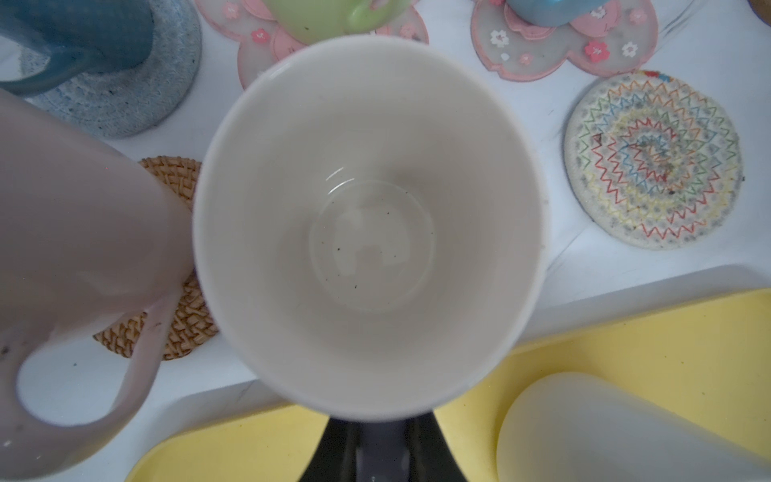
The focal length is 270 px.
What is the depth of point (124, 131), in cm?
16.0
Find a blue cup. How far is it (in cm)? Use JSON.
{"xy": [94, 35], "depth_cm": 13.6}
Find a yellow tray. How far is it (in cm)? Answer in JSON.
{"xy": [689, 355], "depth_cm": 15.4}
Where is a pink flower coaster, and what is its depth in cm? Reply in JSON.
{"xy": [608, 39], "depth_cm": 17.5}
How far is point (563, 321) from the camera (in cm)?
15.7
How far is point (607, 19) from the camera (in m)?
0.175
